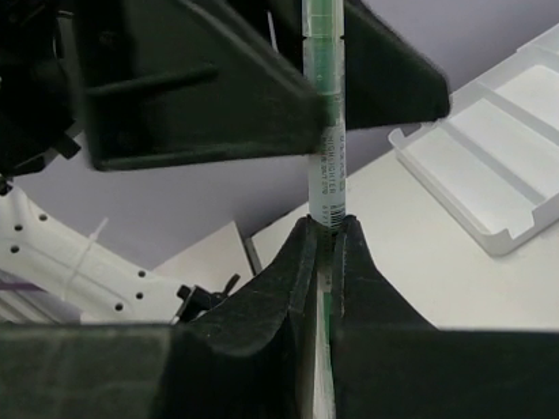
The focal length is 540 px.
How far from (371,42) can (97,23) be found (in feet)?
0.260

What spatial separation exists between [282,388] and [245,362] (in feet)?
0.073

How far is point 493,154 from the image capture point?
2.172 feet

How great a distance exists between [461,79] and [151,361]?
0.857 m

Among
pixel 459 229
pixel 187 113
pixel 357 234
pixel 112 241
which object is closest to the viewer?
pixel 357 234

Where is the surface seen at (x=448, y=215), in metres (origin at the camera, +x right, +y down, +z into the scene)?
(0.207, 0.008, 0.638)

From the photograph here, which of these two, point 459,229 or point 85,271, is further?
point 459,229

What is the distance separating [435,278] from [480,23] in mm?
424

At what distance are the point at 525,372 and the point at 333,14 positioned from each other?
0.336ft

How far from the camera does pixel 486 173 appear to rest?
2.126 feet

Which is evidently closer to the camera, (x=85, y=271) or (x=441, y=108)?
(x=441, y=108)

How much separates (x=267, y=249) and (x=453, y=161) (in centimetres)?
28.6

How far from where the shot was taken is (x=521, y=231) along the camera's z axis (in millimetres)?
547

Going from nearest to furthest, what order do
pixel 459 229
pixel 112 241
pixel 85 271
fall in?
pixel 85 271 → pixel 459 229 → pixel 112 241

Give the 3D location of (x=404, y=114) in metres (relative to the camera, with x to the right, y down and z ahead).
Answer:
(0.038, -0.028, 0.156)

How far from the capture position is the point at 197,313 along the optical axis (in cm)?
51.2

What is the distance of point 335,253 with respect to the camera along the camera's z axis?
116mm

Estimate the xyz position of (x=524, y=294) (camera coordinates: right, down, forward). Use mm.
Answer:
(245, 86, 515)

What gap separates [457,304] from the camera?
1.799 ft

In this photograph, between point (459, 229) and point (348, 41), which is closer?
point (348, 41)

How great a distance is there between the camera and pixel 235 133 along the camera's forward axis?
136 millimetres

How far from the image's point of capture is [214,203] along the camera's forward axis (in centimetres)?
81.6

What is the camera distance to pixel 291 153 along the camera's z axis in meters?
0.124
